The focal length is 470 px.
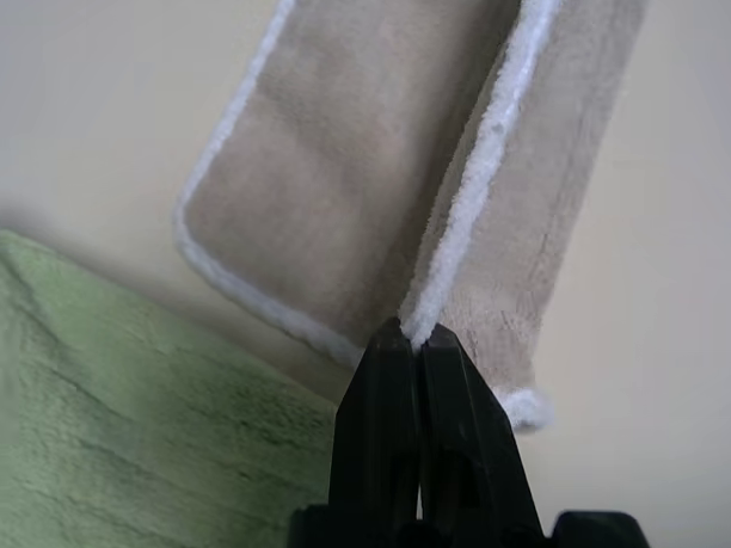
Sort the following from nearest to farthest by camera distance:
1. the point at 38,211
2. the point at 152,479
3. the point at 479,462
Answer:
the point at 479,462 → the point at 152,479 → the point at 38,211

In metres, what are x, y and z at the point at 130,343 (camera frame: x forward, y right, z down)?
(0.161, -0.081, 0.024)

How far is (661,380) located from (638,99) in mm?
125

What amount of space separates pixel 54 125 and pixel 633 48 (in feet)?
0.892

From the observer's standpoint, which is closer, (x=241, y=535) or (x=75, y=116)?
(x=241, y=535)

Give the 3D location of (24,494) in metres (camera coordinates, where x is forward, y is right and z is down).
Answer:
(0.146, -0.108, 0.070)

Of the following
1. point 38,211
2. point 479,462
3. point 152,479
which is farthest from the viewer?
point 38,211

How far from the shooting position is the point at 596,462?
19.0 cm

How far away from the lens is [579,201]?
204mm

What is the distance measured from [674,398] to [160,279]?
222mm

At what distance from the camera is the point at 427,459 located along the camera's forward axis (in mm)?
81

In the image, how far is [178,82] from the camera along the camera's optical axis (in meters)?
0.220

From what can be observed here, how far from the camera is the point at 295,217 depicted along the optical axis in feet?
0.677

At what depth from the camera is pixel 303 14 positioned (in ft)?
0.718

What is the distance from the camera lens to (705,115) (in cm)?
21.2

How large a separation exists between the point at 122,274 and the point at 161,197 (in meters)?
0.038

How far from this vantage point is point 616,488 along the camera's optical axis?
18.8cm

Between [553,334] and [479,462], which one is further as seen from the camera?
[553,334]

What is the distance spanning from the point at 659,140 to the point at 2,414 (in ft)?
0.908

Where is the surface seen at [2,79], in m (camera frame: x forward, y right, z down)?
(0.223, -0.173, -0.093)

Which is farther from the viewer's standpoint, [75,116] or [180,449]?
[75,116]

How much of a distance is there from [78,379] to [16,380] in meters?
0.018

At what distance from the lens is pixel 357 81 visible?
0.208 meters
